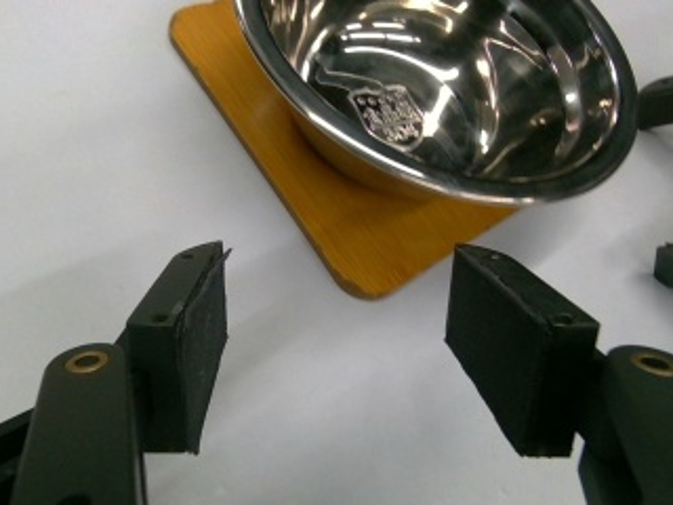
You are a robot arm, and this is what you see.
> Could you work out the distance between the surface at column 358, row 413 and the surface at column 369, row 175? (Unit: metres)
0.074 metres.
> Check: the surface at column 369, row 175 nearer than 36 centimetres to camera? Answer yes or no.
Yes.
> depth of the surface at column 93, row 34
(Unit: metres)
0.166 metres.
